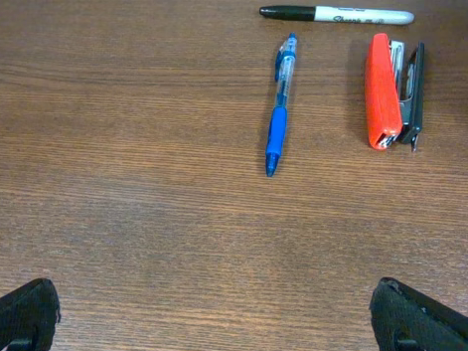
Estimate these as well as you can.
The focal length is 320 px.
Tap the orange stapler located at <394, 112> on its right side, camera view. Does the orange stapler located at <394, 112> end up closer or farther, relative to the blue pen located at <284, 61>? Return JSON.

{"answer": "closer"}

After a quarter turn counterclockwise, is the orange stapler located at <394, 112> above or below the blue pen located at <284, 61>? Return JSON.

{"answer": "above"}

